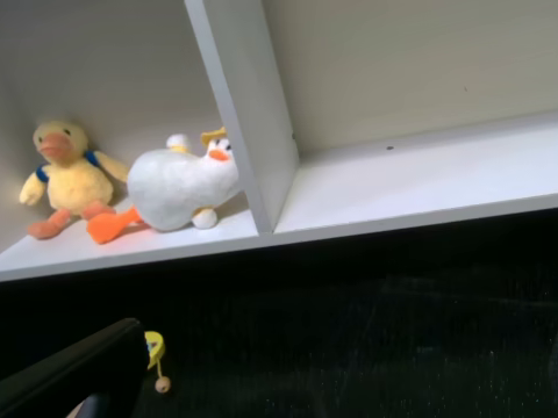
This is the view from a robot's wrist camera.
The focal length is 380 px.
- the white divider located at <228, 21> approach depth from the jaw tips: 256 millimeters
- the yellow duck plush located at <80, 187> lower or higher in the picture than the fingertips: higher
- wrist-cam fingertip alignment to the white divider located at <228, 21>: left 82 millimeters, then up 68 millimeters
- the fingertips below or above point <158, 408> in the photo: above
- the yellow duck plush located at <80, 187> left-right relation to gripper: left
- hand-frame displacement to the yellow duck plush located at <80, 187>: left 288 millimeters, then down 102 millimeters, then forward 317 millimeters
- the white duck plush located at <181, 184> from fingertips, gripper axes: left 135 millimeters, then down 62 millimeters, then forward 239 millimeters
